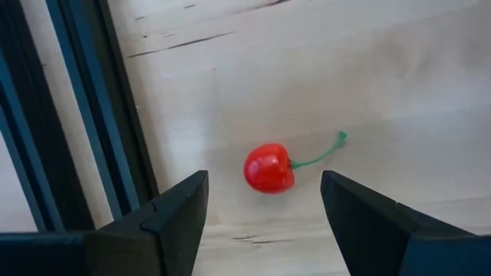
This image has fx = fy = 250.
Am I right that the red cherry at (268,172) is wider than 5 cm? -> no
